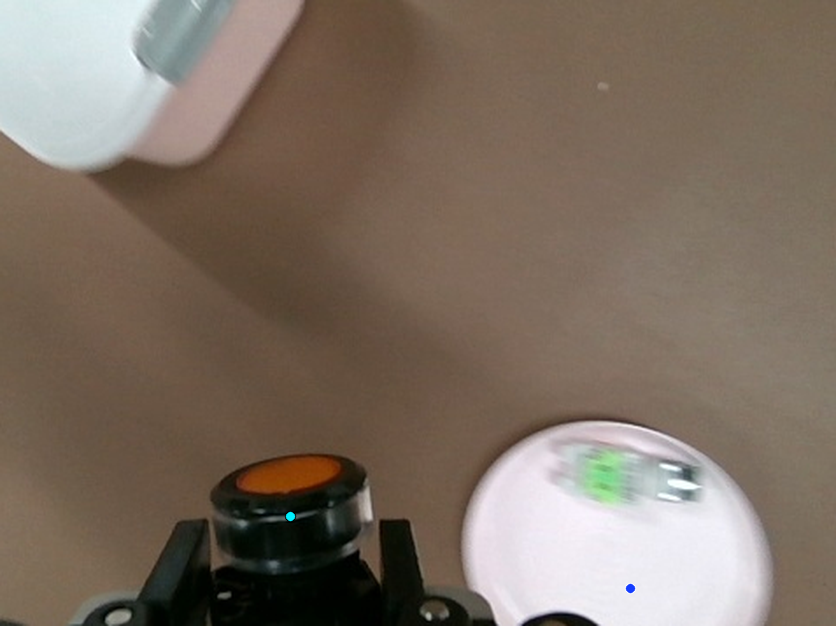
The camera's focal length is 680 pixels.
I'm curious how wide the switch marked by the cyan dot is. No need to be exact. 3cm.
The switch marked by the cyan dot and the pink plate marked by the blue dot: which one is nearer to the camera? The switch.
